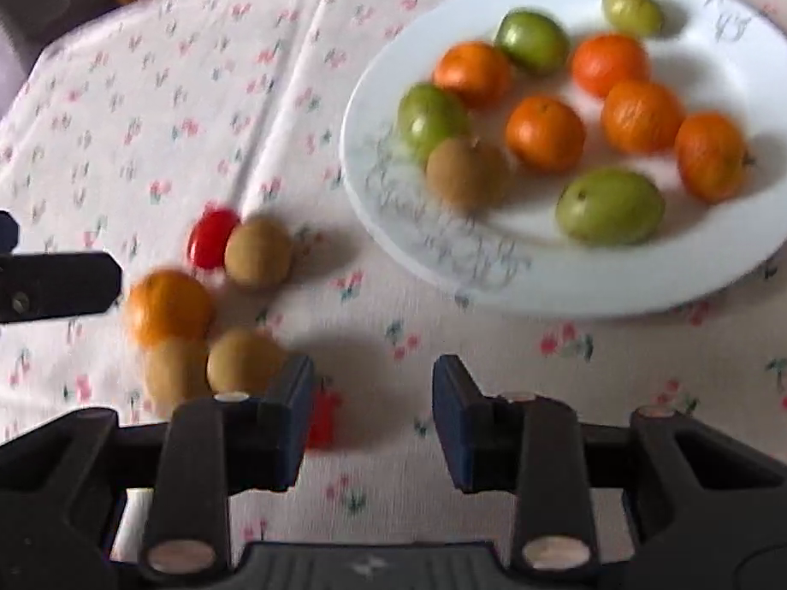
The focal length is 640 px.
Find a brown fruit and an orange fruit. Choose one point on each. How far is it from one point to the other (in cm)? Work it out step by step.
Brown fruit: at (469, 171), depth: about 22.3 cm
Orange fruit: at (545, 132), depth: about 22.6 cm
Offset across the image: about 3.3 cm
Depth offset = 22.6 - 22.3 = 0.3 cm
Distance = sqrt(offset across the image^2 + depth offset^2) = sqrt(3.3^2 + 0.3^2) = 3.3 cm
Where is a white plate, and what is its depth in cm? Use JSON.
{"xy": [720, 55], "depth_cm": 24.9}
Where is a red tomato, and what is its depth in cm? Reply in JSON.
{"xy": [207, 240], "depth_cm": 25.6}
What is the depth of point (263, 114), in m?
0.325
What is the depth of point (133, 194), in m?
0.316
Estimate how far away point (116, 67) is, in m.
0.412
